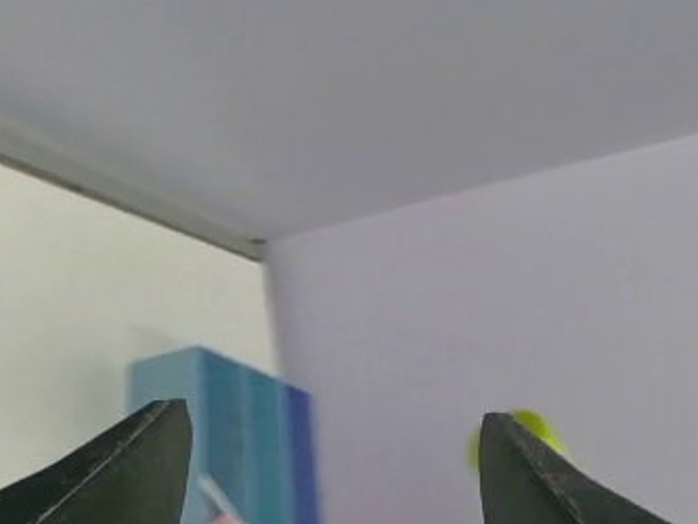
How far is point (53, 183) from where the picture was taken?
26.68 inches

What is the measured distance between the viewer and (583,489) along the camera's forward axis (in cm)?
9.9

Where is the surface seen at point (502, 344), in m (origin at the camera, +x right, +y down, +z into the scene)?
(0.171, 0.093, 0.917)

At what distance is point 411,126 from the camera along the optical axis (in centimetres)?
76.4

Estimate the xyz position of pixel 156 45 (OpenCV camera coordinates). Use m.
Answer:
(-0.129, -0.144, 0.566)

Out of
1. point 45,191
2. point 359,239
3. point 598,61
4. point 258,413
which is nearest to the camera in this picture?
point 45,191

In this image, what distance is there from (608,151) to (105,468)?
0.870 meters

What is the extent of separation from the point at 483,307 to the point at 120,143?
43.7cm

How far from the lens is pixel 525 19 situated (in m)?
0.608

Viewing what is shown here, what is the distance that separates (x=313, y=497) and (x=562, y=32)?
493mm

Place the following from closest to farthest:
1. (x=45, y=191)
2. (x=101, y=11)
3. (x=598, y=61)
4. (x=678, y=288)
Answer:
(x=101, y=11) → (x=45, y=191) → (x=598, y=61) → (x=678, y=288)

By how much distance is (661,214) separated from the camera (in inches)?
34.89

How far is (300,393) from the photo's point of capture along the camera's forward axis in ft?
2.748

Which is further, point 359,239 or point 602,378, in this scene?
point 359,239

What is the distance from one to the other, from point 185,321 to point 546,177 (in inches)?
16.98

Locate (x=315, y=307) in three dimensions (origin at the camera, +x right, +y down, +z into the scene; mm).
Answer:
(-41, 56, 1004)

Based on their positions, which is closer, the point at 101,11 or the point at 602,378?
the point at 101,11

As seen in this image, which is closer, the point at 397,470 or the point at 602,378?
the point at 602,378

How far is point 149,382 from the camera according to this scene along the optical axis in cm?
67.2

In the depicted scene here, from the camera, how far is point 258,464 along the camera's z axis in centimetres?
75.9

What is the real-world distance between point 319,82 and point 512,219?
14.28 inches

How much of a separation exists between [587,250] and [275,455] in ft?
1.339

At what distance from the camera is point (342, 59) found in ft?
2.056
